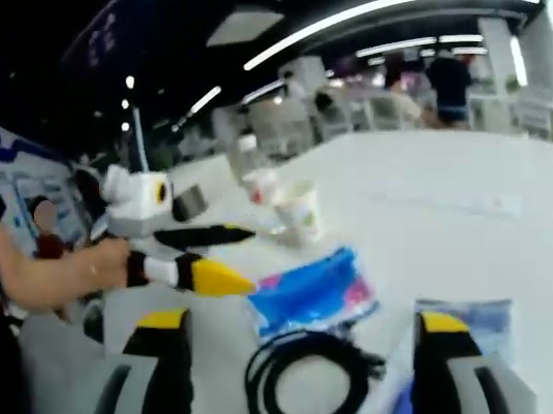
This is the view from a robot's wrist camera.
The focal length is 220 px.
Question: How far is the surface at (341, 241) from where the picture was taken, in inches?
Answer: 12.3 inches.

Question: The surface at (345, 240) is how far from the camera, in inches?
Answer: 12.2 inches.

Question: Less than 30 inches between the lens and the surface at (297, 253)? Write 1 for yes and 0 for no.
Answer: 1

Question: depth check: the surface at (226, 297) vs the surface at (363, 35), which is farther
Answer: The surface at (363, 35).

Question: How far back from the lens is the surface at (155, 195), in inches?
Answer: 8.2 inches.

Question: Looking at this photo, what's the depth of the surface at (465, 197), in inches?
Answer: 10.7 inches.

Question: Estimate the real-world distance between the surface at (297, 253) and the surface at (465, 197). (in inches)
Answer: 12.1 inches.

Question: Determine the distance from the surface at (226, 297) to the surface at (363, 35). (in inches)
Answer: 212.3 inches.

